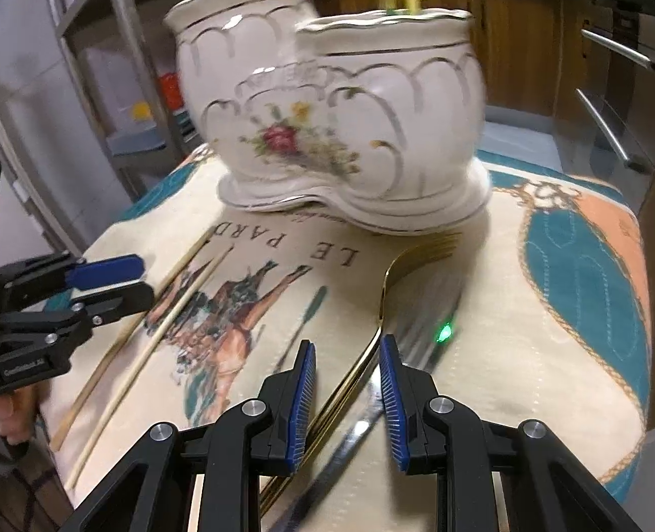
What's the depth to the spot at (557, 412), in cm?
8.9 centimeters
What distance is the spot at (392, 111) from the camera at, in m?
0.106 meters
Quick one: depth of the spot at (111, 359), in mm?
155 millimeters
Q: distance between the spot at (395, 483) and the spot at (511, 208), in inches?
6.7 inches
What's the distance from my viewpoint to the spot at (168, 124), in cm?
47.2 centimeters
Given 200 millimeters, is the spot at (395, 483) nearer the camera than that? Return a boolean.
true
